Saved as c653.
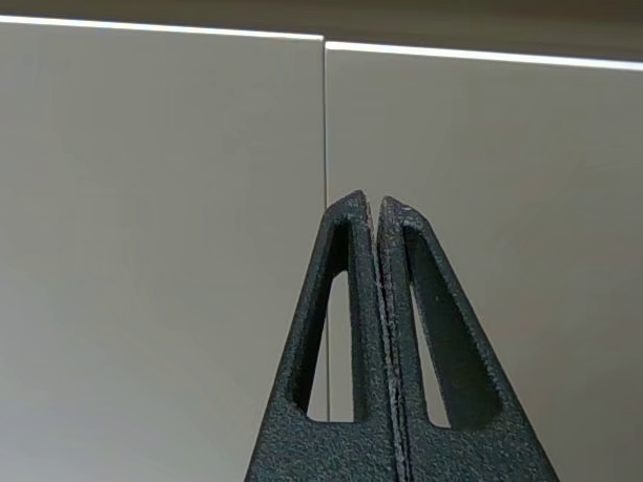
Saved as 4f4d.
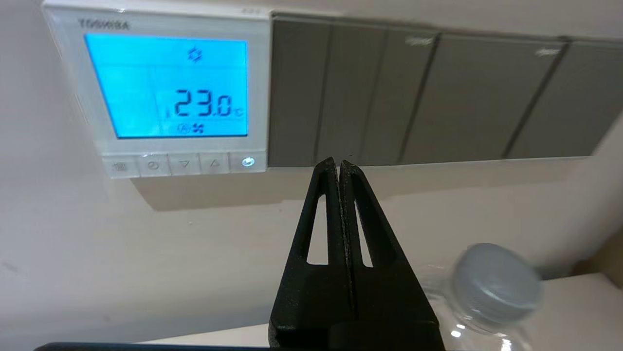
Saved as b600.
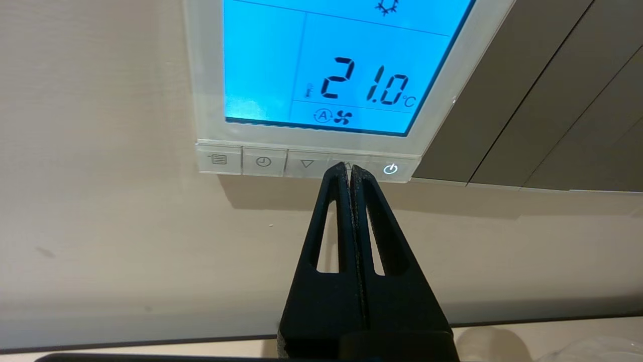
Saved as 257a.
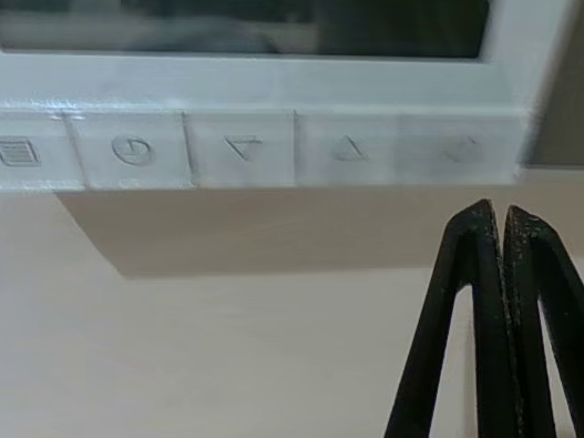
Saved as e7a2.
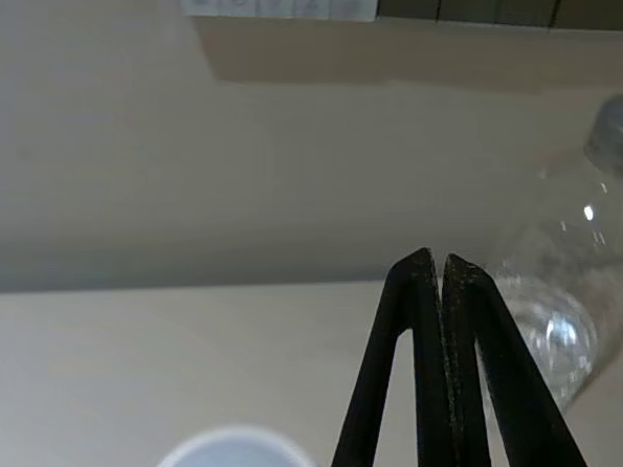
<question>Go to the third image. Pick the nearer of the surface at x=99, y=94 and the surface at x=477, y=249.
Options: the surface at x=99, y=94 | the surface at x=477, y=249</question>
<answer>the surface at x=99, y=94</answer>
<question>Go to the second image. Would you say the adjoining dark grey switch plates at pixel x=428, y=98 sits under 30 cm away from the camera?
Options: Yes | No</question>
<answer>Yes</answer>
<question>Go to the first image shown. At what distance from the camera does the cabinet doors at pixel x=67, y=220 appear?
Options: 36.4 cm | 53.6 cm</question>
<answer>36.4 cm</answer>
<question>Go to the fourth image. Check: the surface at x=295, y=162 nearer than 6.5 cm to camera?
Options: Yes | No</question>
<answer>No</answer>
